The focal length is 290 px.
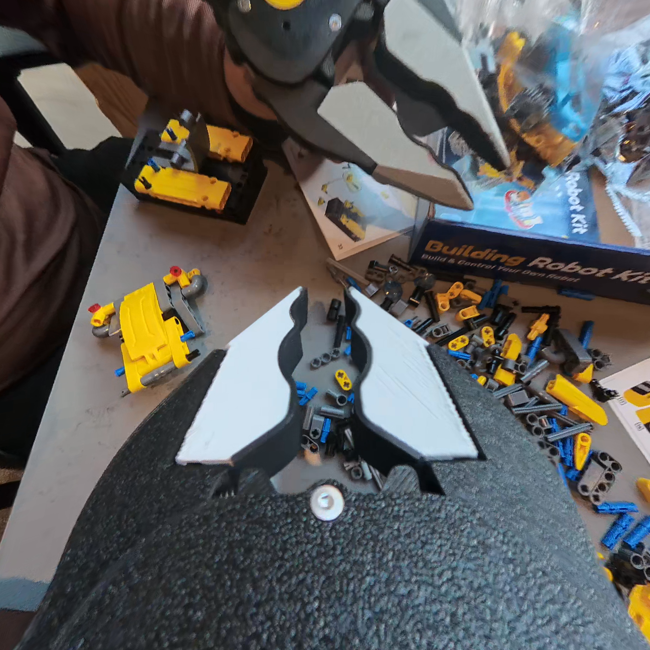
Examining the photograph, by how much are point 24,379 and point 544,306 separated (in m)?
0.491

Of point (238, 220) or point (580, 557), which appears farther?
point (238, 220)

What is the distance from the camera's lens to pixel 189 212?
0.252 metres

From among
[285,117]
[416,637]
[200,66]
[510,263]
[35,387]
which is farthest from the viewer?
[35,387]

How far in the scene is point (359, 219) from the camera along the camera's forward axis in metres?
0.239

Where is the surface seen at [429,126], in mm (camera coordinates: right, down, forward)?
(68, -129, 179)

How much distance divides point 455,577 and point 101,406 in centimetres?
25.3

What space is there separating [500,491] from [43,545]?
28.1 centimetres

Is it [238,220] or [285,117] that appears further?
[238,220]

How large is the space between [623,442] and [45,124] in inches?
32.10

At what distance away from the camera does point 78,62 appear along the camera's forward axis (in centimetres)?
29.4

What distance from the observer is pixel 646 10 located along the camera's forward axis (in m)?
0.227

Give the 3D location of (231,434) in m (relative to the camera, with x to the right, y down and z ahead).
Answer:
(-0.022, 0.026, 0.069)

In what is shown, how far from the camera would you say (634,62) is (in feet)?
0.701

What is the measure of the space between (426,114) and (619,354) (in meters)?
0.213

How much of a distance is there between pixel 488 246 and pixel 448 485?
167mm

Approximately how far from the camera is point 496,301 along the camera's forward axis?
0.212 m

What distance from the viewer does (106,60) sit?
262mm

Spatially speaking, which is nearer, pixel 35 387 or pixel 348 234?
pixel 348 234

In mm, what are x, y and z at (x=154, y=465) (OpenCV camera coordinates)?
(-36, 30, 62)

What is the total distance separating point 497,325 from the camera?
0.207 meters

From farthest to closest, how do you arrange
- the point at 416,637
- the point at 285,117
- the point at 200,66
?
the point at 200,66
the point at 285,117
the point at 416,637

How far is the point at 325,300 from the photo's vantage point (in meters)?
0.226
